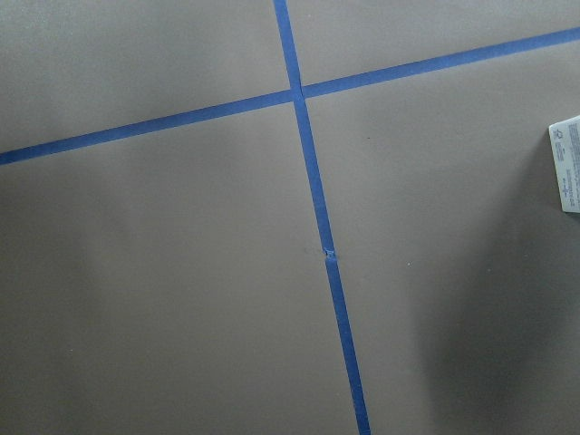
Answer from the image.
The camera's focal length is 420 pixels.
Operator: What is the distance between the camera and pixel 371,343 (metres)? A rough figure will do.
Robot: 0.37
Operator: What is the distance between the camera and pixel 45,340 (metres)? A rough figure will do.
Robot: 0.38
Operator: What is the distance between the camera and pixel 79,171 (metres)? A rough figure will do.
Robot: 0.37
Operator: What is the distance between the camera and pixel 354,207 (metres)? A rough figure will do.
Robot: 0.36
